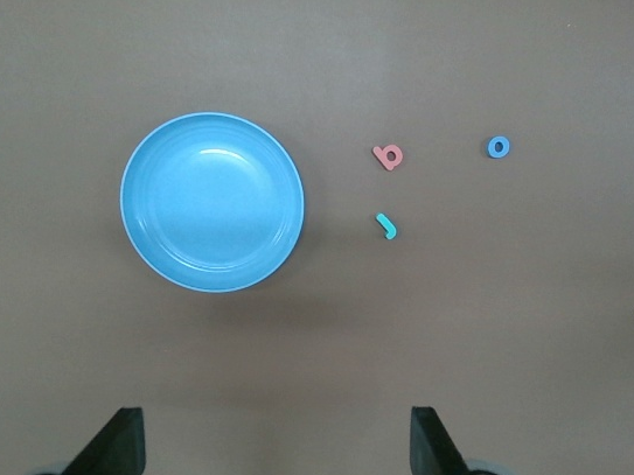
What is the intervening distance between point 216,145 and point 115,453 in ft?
1.344

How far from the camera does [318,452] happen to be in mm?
599

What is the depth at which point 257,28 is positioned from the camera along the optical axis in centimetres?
47.8

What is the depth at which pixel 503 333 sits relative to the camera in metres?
0.580

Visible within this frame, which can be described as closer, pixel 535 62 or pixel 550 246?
pixel 535 62

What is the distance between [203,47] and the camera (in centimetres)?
47.8

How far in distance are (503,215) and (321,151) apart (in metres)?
0.232

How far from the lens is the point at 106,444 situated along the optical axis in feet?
0.399

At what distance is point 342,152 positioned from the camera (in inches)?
20.23

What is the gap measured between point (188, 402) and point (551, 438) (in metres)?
0.495

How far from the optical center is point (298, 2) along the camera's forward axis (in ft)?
1.560

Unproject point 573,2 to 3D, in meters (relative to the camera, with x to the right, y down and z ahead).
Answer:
(0.278, -0.254, 0.497)

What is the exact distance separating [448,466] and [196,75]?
46.6 cm

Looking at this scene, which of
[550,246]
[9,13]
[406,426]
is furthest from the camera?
[406,426]

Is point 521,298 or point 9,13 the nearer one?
point 9,13

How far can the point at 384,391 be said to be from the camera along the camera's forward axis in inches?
23.03

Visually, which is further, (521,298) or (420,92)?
(521,298)

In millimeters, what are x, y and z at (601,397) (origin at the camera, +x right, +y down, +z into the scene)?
(386, 217, 613)

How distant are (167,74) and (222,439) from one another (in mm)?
453

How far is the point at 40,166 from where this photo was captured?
19.35 inches

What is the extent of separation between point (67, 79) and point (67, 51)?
28 mm

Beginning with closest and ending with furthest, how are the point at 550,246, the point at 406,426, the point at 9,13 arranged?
the point at 9,13 → the point at 550,246 → the point at 406,426

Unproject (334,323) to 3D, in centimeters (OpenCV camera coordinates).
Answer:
(2.1, 10.7, 55.9)
